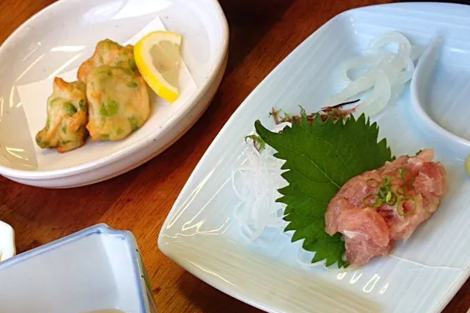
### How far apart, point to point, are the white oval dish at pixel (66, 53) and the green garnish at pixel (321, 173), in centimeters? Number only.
22.5

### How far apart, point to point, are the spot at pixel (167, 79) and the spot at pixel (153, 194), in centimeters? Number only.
7.1

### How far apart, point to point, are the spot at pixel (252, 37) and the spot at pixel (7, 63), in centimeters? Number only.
15.3

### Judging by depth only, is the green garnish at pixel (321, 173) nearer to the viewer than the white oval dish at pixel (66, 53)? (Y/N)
Y

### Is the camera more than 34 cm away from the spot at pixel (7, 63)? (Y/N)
Y

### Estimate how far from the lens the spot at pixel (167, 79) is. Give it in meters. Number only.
0.567

